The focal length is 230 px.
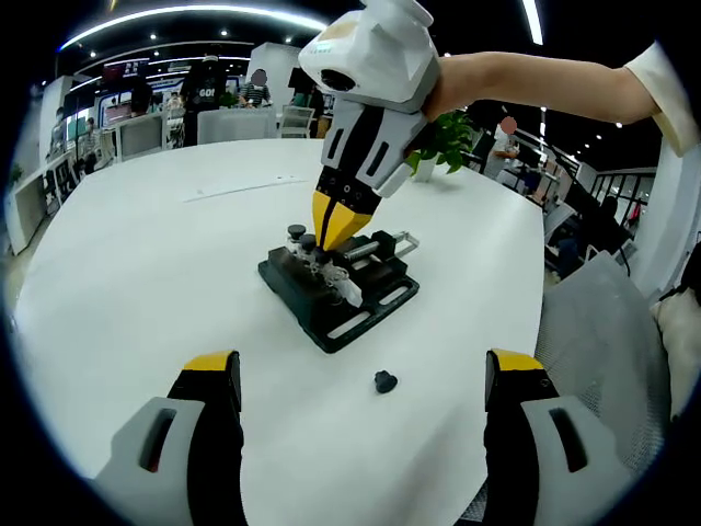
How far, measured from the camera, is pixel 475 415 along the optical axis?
152 millimetres

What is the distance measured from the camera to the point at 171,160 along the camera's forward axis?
0.55 metres

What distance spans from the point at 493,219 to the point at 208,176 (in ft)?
2.72

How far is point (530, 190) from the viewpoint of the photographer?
3.81 metres

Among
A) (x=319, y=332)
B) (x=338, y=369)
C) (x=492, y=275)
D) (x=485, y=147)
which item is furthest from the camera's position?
(x=485, y=147)

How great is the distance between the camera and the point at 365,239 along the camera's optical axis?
1.025ft

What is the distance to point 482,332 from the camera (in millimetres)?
243

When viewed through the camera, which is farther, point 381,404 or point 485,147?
point 485,147

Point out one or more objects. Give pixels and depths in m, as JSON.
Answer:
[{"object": "loose stopper", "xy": [385, 382], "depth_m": 0.162}]

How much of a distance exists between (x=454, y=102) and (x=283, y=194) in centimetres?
38.3

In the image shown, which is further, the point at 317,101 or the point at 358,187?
the point at 317,101

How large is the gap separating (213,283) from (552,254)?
3206mm

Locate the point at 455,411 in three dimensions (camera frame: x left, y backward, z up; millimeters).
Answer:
(-84, -156, -138)

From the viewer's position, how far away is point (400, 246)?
0.36m

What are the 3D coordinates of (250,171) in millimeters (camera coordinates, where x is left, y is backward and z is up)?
(286, -531, 216)

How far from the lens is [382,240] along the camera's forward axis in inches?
11.26

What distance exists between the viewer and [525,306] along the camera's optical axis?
304mm

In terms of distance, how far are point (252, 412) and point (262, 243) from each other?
0.727 feet
